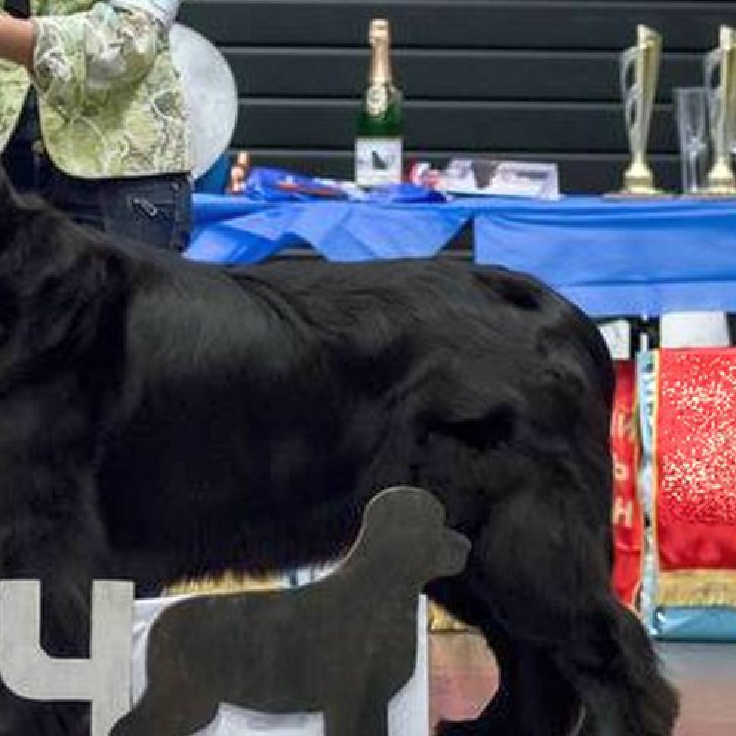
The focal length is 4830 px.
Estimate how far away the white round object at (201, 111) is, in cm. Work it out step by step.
Edge pixels: (176, 23), (202, 177)
Actual span: about 39.2 cm
Span in the image = sqrt((202 - 176)^2 + (177 - 23)^2) = 156 px
Distance from the camera = focal length * actual span / span in the image = 4830 * 39.2 / 156 = 1213.7 cm
